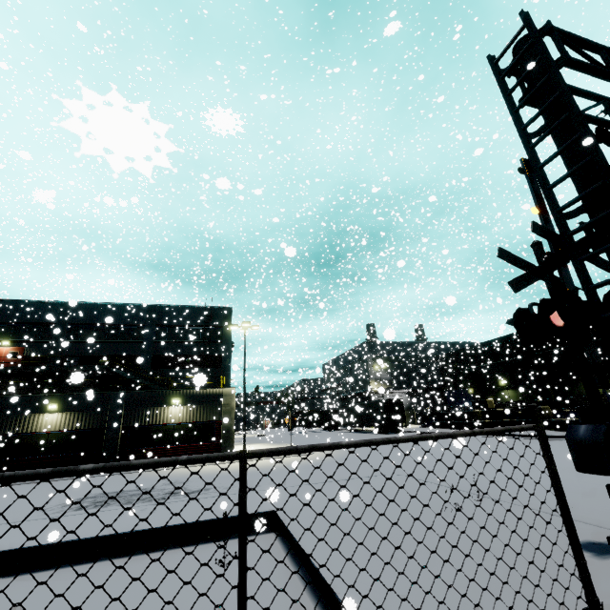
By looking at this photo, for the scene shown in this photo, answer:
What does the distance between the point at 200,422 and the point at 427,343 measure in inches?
1945

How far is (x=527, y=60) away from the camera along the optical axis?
20.0 ft

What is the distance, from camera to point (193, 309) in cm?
3462

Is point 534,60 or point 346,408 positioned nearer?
point 534,60

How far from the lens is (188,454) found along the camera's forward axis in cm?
2270

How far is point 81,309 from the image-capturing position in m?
31.5

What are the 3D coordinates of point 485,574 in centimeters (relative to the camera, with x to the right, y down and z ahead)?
(243, 362, 410)

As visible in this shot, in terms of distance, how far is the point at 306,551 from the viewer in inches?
204

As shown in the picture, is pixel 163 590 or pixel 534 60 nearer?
pixel 163 590

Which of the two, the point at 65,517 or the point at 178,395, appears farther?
the point at 178,395

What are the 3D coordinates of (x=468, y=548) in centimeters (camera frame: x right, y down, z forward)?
(261, 390, 488)

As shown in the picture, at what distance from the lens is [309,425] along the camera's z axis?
54.9 m

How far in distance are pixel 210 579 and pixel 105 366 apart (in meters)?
27.4

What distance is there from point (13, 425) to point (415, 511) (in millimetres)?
26272

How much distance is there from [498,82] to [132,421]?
87.7 ft

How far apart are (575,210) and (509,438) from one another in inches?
940

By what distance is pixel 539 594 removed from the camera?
141 inches

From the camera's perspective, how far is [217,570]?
5.79 m

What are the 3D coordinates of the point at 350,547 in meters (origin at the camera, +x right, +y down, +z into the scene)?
(0.77, 4.15, 5.22)

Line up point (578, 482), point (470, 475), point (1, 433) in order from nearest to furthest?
1. point (578, 482)
2. point (470, 475)
3. point (1, 433)

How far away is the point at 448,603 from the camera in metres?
3.50

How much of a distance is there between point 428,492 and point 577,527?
3.54 meters

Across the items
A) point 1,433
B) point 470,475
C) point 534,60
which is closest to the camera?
point 534,60
